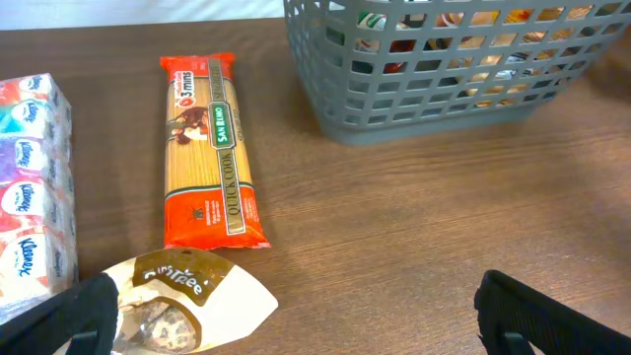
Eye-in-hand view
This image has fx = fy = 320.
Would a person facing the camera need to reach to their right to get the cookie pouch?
yes

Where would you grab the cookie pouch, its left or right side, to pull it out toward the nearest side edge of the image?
left

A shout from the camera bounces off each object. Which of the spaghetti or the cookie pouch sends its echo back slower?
the spaghetti

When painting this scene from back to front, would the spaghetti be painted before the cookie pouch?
yes

